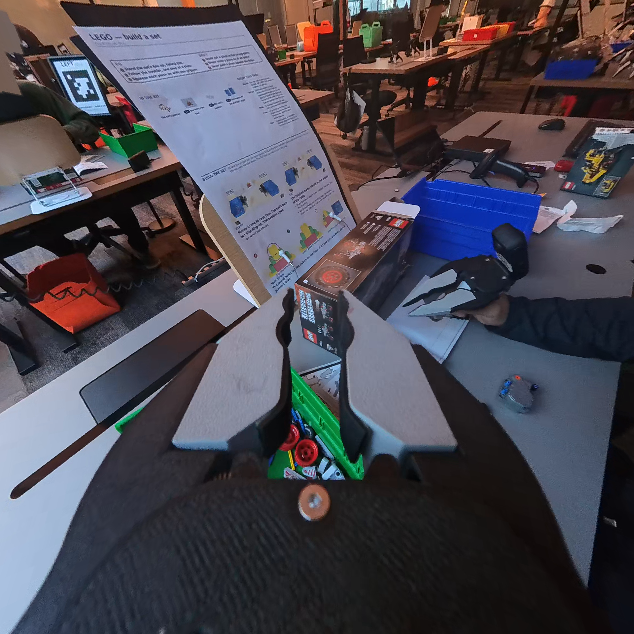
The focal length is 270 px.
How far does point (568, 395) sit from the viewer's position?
406 millimetres

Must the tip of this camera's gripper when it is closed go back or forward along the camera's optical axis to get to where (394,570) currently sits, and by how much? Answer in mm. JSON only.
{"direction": "back", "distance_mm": 110}

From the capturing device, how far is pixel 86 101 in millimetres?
1747

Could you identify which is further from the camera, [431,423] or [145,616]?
[431,423]

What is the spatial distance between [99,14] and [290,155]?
28.3 centimetres

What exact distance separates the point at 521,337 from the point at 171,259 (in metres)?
2.24

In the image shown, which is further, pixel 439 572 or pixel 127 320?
pixel 127 320

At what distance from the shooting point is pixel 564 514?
31.3 cm

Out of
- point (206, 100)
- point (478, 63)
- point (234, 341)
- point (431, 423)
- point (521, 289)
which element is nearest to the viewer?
point (431, 423)

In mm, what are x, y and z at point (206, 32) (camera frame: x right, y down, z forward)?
(-175, -451, 422)

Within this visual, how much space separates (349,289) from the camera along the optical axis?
397mm

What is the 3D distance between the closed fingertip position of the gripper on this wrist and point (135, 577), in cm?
12.7

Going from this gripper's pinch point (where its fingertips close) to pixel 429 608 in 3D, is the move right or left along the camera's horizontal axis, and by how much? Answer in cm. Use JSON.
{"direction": "right", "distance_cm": 1.7}

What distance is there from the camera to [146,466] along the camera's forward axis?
0.06 metres

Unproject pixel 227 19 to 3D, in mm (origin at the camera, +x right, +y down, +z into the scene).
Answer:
(-152, -502, 449)

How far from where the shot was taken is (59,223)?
1210mm

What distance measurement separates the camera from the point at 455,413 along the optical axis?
0.231 feet

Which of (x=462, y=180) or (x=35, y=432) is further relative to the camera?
(x=462, y=180)

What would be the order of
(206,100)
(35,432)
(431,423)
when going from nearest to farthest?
(431,423) < (206,100) < (35,432)

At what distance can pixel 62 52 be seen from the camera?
267.5 cm

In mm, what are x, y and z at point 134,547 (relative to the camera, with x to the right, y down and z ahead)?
(-30, 38, 44)

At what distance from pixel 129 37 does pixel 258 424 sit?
1.776 ft

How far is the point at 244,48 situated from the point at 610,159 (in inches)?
38.24

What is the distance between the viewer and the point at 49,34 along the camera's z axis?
3365 millimetres

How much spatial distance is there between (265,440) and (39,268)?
232.3 cm

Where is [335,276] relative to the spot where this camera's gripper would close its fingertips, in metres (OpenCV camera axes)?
(0.029, -0.049, 0.268)

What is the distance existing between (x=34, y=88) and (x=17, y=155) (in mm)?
780
